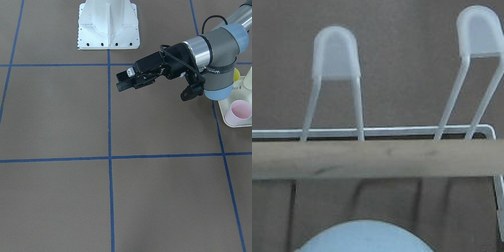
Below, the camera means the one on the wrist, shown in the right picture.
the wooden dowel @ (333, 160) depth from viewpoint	19.1cm
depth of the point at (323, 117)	38.0cm
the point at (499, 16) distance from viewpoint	42.0cm
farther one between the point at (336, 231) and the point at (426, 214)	the point at (426, 214)
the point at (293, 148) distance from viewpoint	19.2cm
